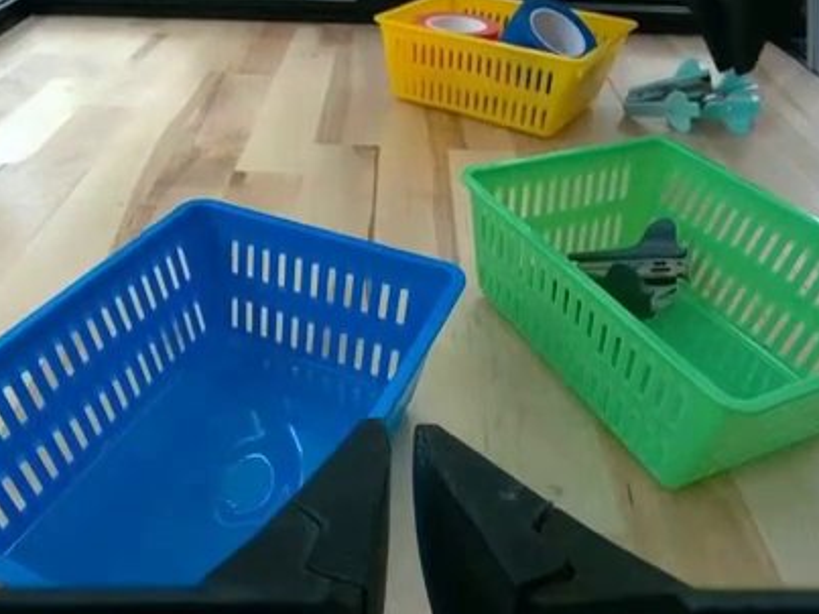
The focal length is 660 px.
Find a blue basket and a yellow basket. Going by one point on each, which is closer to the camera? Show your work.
Blue basket: at (98, 458), depth ≈ 23.6 cm
Yellow basket: at (505, 84), depth ≈ 44.9 cm
Depths: 23.6 < 44.9
Closer to the camera: blue basket
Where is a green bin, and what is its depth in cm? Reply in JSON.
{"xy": [803, 322], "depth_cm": 25.8}
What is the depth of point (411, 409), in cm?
26.2
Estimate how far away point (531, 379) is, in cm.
27.5
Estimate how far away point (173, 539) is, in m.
0.213
